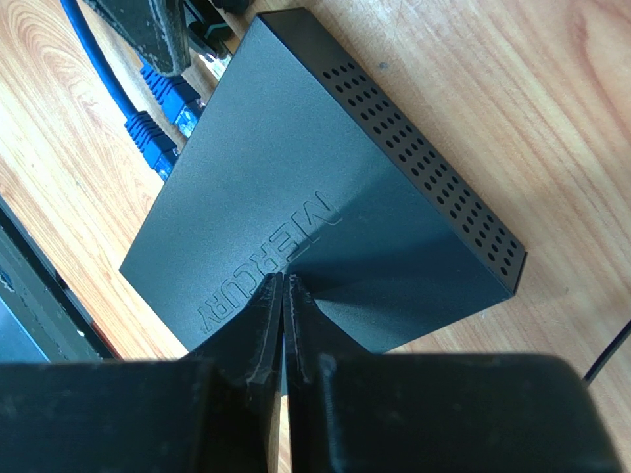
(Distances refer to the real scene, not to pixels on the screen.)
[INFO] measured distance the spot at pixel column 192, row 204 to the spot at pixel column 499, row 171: 10.5 cm
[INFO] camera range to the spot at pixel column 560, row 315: 13.4 cm
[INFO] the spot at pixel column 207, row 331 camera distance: 19.6 cm
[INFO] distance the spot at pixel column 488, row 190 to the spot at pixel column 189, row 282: 12.5 cm
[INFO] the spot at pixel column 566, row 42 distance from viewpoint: 10.2 cm
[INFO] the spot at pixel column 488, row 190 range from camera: 12.7 cm
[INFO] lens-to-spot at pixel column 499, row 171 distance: 12.3 cm
